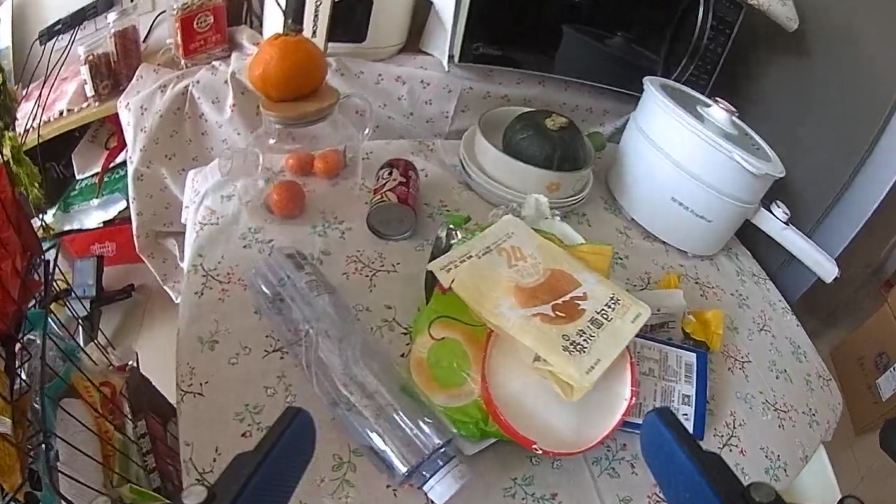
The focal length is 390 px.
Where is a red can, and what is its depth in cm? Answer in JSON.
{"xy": [396, 198], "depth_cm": 36.5}
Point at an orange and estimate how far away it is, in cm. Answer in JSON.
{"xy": [285, 65], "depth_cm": 27.6}
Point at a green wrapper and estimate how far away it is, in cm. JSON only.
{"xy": [440, 359], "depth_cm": 28.8}
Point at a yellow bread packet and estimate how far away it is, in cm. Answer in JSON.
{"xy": [544, 295], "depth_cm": 27.4}
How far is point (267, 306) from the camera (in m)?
0.295
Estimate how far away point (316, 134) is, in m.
0.337
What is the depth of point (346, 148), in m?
0.431
